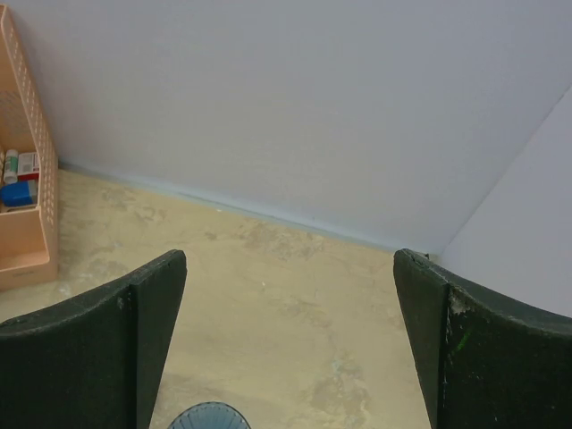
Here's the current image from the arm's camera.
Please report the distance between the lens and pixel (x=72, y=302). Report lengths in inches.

3.6

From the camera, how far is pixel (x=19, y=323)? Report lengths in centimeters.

7.5

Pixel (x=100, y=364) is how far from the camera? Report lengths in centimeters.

8.4

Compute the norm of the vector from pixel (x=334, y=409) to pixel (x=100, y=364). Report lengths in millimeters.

456

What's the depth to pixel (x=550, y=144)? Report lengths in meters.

0.487

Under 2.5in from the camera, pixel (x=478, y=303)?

No.

